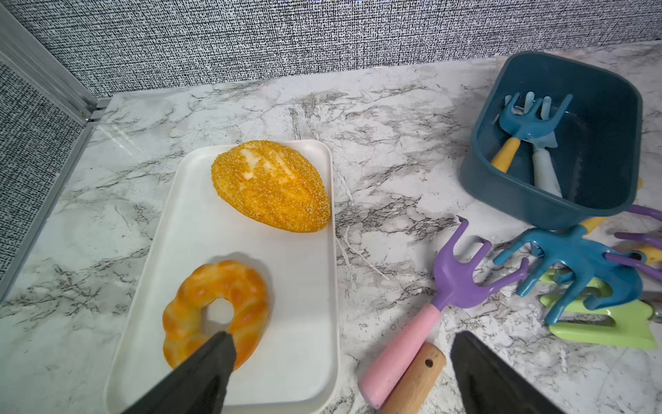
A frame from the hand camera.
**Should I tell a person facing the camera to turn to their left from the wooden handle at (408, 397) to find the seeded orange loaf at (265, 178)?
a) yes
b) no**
b) no

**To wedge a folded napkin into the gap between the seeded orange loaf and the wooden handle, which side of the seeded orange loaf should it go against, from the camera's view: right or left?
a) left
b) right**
b) right

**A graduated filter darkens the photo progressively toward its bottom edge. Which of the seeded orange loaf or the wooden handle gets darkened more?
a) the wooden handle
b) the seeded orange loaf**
a) the wooden handle

